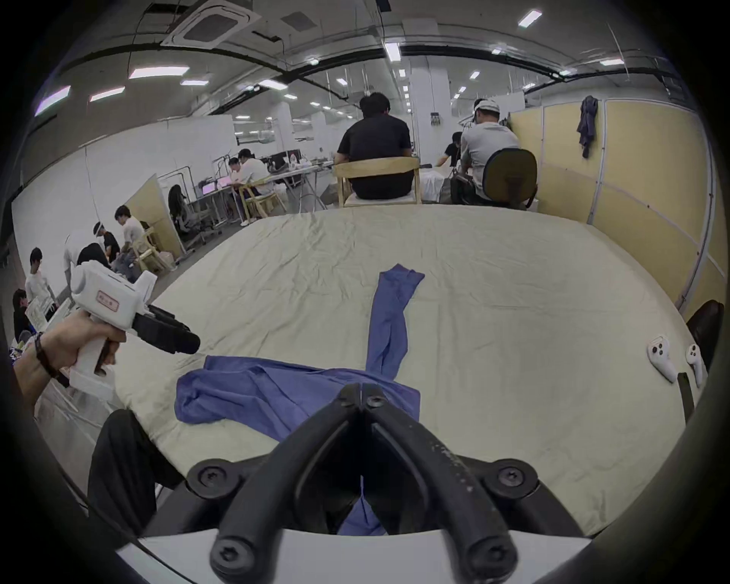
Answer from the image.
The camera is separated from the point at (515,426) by 19.5 centimetres.
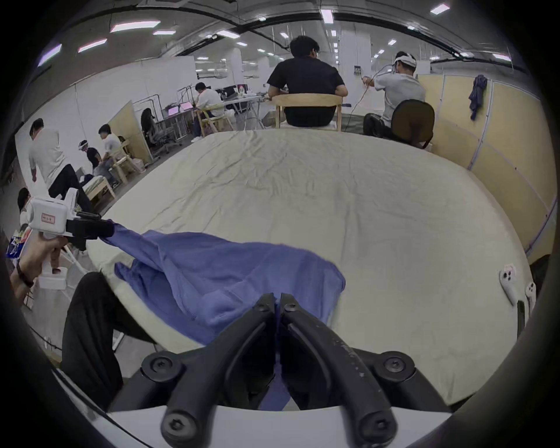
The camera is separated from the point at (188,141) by 320.3 centimetres.
